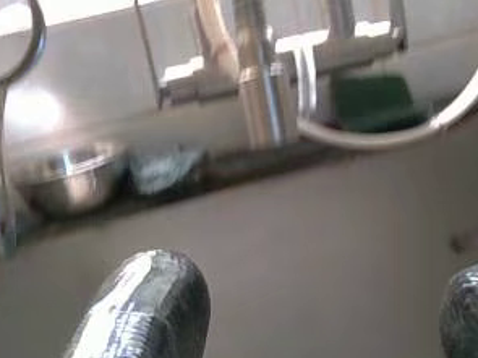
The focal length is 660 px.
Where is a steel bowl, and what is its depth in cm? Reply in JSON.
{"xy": [68, 182], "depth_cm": 46.0}
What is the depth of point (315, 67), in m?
0.49
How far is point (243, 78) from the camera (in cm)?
29.0
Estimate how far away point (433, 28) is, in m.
0.55
